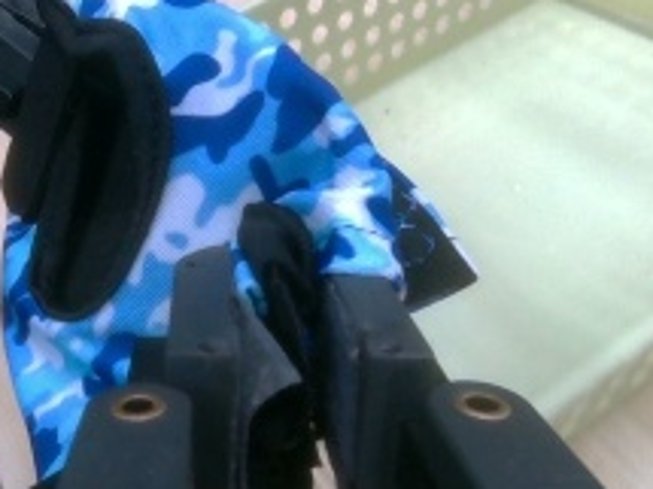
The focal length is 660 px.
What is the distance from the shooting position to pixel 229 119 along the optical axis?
94 mm

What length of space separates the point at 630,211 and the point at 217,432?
27.7cm

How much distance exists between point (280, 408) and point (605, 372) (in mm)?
136

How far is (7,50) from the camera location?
0.481 ft

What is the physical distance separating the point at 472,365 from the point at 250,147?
190 millimetres

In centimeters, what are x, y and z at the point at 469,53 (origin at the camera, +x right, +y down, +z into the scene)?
(7.6, -10.5, 38.4)

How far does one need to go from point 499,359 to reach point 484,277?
1.51 inches

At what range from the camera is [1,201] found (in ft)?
1.15

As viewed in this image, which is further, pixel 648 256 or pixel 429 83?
pixel 429 83

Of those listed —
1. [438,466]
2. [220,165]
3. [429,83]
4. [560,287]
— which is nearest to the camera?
[438,466]

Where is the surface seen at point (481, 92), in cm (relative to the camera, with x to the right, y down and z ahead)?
(7.8, -7.9, 36.3)

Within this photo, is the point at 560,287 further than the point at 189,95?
Yes

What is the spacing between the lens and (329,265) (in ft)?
0.28

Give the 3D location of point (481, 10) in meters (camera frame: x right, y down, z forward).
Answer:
(0.082, -0.128, 0.383)

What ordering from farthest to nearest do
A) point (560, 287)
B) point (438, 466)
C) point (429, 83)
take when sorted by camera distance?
point (429, 83), point (560, 287), point (438, 466)

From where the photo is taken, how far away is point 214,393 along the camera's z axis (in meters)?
0.07

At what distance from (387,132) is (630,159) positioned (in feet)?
0.36

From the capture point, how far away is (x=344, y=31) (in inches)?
13.19

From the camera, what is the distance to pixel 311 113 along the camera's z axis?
0.09m

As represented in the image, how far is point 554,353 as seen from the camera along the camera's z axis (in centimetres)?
26.4

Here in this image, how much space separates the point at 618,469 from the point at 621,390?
2.8 cm

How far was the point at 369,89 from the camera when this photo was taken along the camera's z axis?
36.6 centimetres

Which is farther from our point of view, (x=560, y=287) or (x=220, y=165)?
(x=560, y=287)
